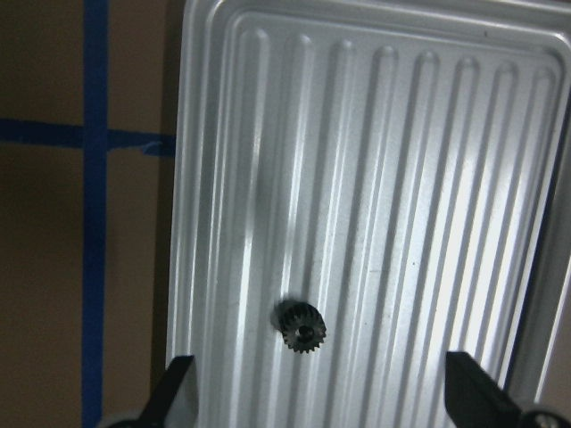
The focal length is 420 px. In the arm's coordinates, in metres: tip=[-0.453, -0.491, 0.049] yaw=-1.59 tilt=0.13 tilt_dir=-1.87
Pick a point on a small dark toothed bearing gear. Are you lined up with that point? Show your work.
Small dark toothed bearing gear: at (302, 325)
Where the gripper would land: (301, 321)
Error right in the picture: about 0.001 m
Error up in the picture: about -0.002 m
Picture right, in the arm's axes = (cos(yaw), sin(yaw)) = (cos(-1.59), sin(-1.59)) = (-0.019, -1.000)
Picture up, in the arm's axes = (-sin(yaw), cos(yaw)) = (1.000, -0.019)
Move = error right * picture right + error up * picture up = 0.001 * (-0.019, -1.000) + (-0.002) * (1.000, -0.019) = (-0.002, -0.001) m
New position = tip + move = (-0.453, -0.491) + (-0.002, -0.001) = (-0.455, -0.492) m
Length of the move = sqrt((-0.002)^2 + (-0.001)^2) = 0.002 m
Lined up (within 0.02 m)? 0.002 < 0.02, so yes
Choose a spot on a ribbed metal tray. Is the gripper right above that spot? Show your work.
Ribbed metal tray: at (368, 144)
Where the gripper would land: (301, 321)
Error right in the picture: about 0.034 m
Error up in the picture: about 0.084 m
Picture right, in the arm's axes = (cos(yaw), sin(yaw)) = (cos(-1.59), sin(-1.59)) = (-0.019, -1.000)
Picture up, in the arm's axes = (-sin(yaw), cos(yaw)) = (1.000, -0.019)
Move = error right * picture right + error up * picture up = 0.034 * (-0.019, -1.000) + 0.084 * (1.000, -0.019) = (0.083, -0.036) m
New position = tip + move = (-0.453, -0.491) + (0.083, -0.036) = (-0.370, -0.527) m
Length of the move = sqrt(0.083^2 + (-0.036)^2) = 0.090 m
Lined up (within 0.02 m)? 0.090 >= 0.02, so no
